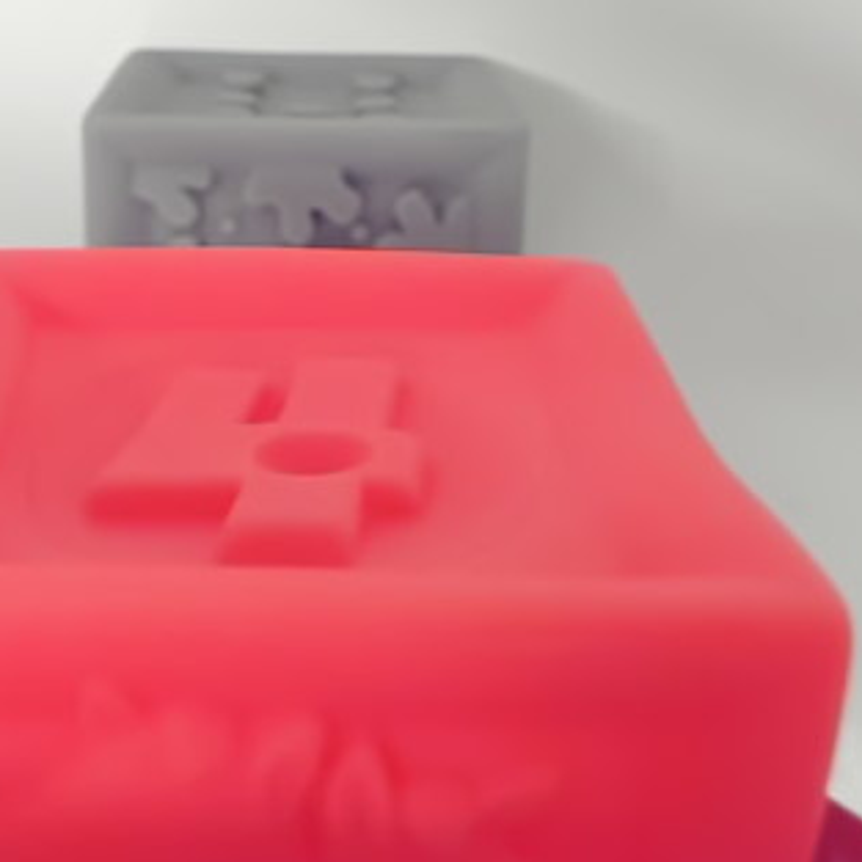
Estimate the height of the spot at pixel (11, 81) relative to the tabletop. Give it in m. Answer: 0.00
